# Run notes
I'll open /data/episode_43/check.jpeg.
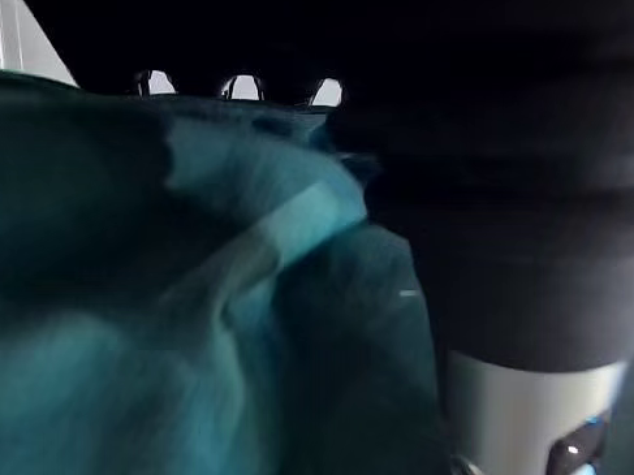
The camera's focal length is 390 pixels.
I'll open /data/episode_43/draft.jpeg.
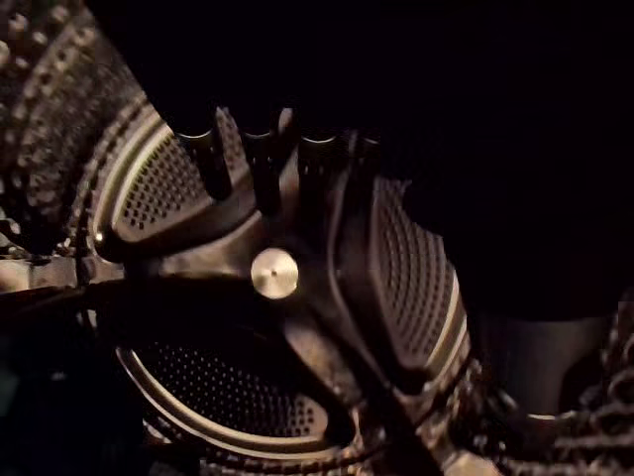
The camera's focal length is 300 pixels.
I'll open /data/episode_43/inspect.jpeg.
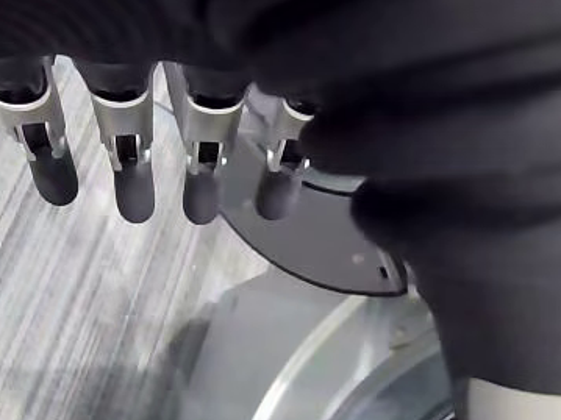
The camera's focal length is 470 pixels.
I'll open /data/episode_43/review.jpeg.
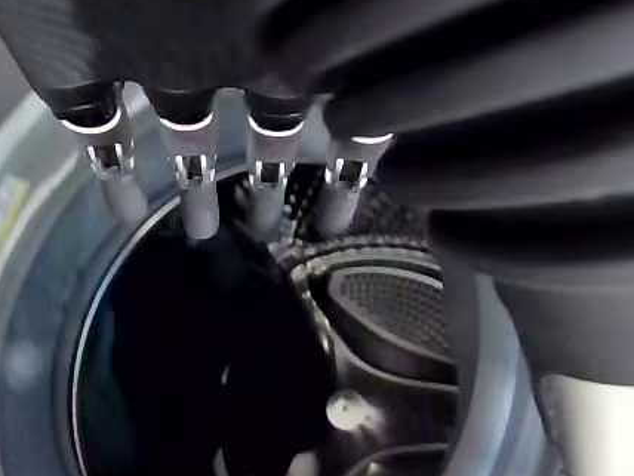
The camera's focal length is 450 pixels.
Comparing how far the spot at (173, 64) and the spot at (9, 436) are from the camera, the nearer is the spot at (173, 64).
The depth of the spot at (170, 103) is 11 centimeters.
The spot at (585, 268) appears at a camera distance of 7 centimeters.
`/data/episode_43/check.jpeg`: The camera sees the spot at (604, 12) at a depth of 4 centimeters.
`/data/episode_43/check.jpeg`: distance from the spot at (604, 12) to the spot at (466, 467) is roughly 7 centimeters
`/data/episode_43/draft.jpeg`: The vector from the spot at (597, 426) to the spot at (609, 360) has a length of 4 centimeters.
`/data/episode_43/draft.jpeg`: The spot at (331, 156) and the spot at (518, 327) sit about 11 centimeters from each other.
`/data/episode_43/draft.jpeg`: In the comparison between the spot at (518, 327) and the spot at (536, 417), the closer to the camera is the spot at (518, 327).
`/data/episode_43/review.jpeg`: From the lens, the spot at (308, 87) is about 7 centimeters away.
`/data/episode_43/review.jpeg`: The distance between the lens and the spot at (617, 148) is 5 centimeters.
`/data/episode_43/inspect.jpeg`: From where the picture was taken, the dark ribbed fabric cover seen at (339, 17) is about 5 centimeters away.
